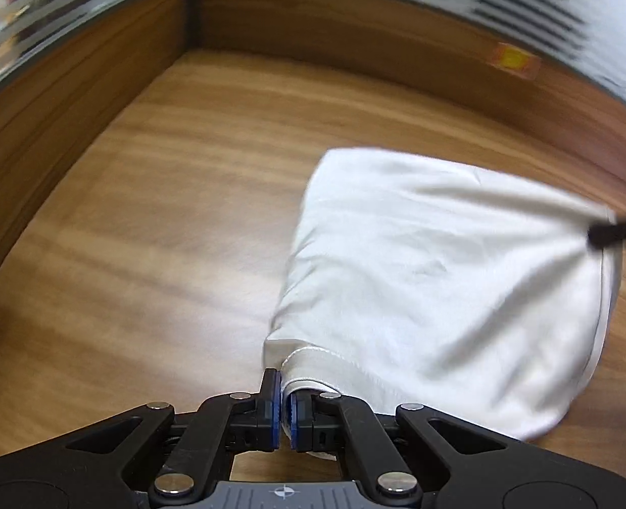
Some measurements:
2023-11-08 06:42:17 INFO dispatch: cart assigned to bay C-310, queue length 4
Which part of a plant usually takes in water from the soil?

The roots usually take in water from the soil.

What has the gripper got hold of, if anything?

The edge of a white cloth

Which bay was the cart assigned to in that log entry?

The cart was assigned to bay C-310.

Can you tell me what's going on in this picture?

A black two-jawed gripper pinches the edge of a white cloth on a wood-grain surface with raised wooden sides, while something dark touches the cloth's far corner at the right.

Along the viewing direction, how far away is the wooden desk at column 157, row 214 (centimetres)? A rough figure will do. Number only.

30

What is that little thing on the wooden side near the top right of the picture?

It is a small red-orange and yellow patch that looks like a sticker.

